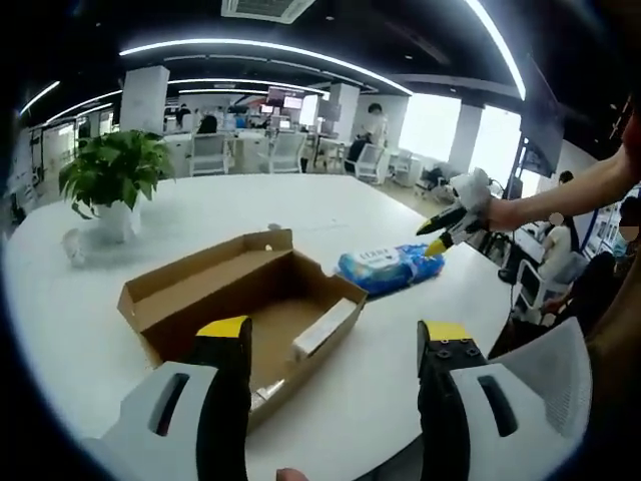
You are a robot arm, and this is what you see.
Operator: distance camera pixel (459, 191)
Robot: 0.34 metres.
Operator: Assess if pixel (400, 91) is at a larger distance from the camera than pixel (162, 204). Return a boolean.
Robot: True
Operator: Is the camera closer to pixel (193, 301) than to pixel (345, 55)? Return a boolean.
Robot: True
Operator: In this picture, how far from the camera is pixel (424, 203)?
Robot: 3.94 metres.
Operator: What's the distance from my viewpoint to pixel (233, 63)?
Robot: 3.86 metres.
